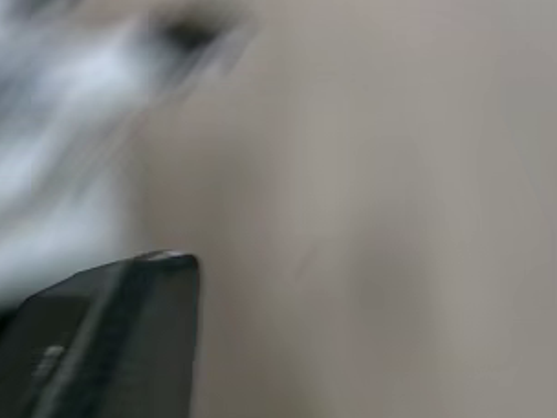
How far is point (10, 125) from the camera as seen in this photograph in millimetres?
144

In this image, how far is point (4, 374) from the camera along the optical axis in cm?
6.7

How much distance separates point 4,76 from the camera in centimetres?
14.6

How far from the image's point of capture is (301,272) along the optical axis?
0.634 ft

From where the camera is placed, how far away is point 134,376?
7.5cm

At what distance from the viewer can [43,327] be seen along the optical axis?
7.2 centimetres
